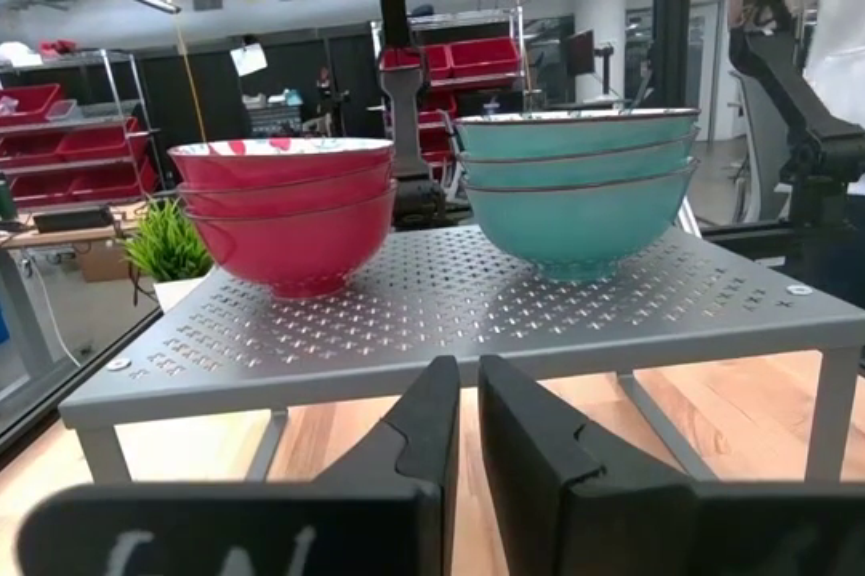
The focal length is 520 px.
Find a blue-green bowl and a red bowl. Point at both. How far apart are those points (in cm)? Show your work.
Blue-green bowl: pixel (571, 229), depth ≈ 23.5 cm
Red bowl: pixel (297, 253), depth ≈ 25.3 cm
Offset in the image plane ≈ 12.9 cm
Depth offset = 25.3 - 23.5 = 1.8 cm
Total distance = sqrt(offset in the image plane^2 + depth offset^2) = sqrt(12.9^2 + 1.8^2) = 13.0 cm
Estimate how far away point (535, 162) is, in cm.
22.4
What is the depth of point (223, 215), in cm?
24.3
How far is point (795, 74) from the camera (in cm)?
82.0
